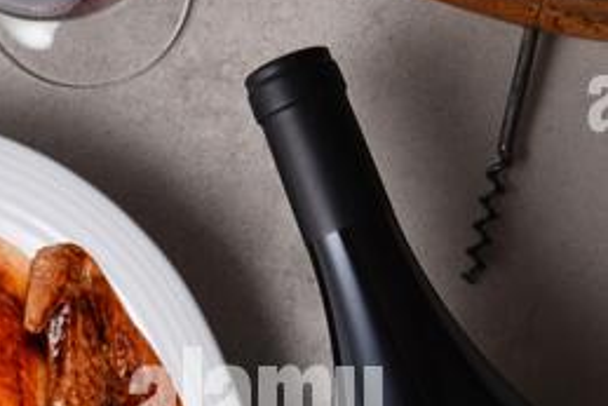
Give me the range from the camera to the glass base.
(a) 140.0 centimetres (b) 38.4 centimetres (c) 73.3 centimetres
Answer: (c) 73.3 centimetres
Give me the range from the camera to the metal corkscrew spiral at (501, 158).
(a) 123.7 centimetres (b) 72.5 centimetres
Answer: (b) 72.5 centimetres
Check: the spot at pixel (484, 315) nearer than 200 centimetres to camera?
(a) No (b) Yes
Answer: (b) Yes
Depth reading at the spot at pixel (487, 125)?
(a) 72.9 centimetres (b) 25.0 centimetres (c) 35.7 centimetres (d) 51.0 centimetres
Answer: (a) 72.9 centimetres
Depth reading at the spot at pixel (543, 294)?
(a) 20.9 centimetres (b) 135.9 centimetres (c) 72.8 centimetres (d) 39.0 centimetres
Answer: (c) 72.8 centimetres
